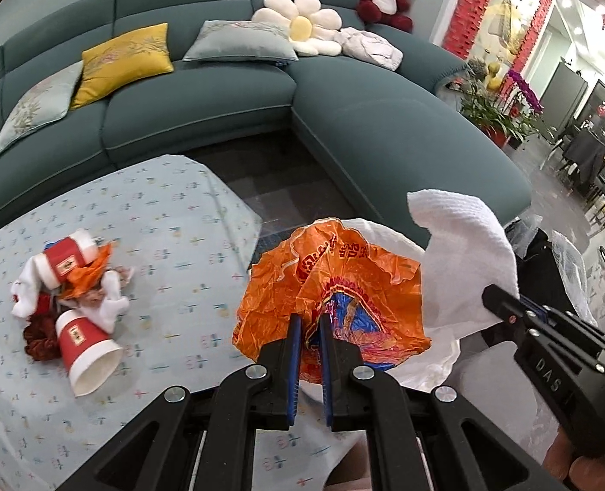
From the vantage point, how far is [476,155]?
2.283 ft

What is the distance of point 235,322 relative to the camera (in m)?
0.286

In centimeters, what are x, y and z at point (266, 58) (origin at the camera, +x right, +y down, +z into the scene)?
(-13.9, -70.3, 81.2)

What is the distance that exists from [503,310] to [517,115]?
2477 millimetres

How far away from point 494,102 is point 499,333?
7.302 ft

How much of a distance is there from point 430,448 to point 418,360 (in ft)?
0.965

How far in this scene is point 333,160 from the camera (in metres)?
0.733

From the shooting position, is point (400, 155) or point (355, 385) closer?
point (355, 385)

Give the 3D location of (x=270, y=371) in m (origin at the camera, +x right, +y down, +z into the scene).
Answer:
(-0.010, 0.040, 0.077)

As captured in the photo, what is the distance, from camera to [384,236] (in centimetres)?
36.8

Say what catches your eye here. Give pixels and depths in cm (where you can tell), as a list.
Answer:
- patterned tablecloth (171, 229): 34.5 cm
- crumpled orange wrapper (335, 294): 13.5 cm
- paper cups (89, 355)

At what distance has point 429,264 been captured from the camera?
19.0 centimetres

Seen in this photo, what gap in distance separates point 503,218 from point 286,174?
85.3 cm

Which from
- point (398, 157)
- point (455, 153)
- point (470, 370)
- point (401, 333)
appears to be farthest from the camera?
point (455, 153)

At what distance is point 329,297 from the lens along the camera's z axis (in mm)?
130

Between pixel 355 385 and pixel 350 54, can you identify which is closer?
pixel 355 385

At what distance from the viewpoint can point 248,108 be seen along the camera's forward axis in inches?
32.03

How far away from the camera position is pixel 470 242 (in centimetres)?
16.2
